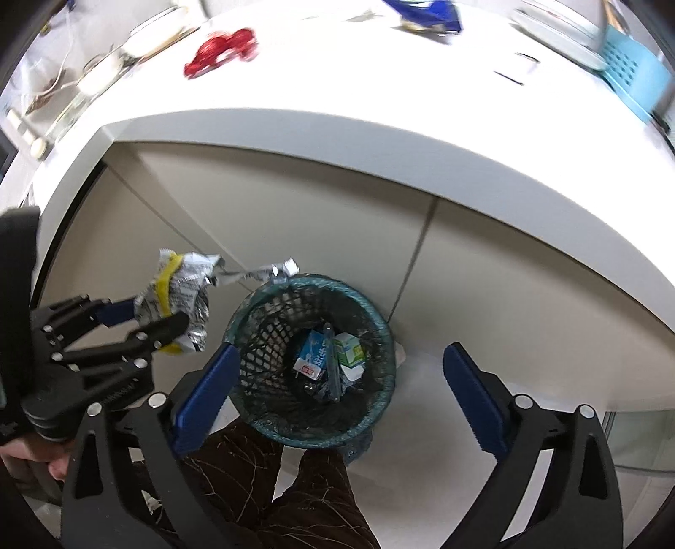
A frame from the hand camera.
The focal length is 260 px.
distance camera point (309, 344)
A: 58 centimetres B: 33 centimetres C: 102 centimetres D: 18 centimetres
A
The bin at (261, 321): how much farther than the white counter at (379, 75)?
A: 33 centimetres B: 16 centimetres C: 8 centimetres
A
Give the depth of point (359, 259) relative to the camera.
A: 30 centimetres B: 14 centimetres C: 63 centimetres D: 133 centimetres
A
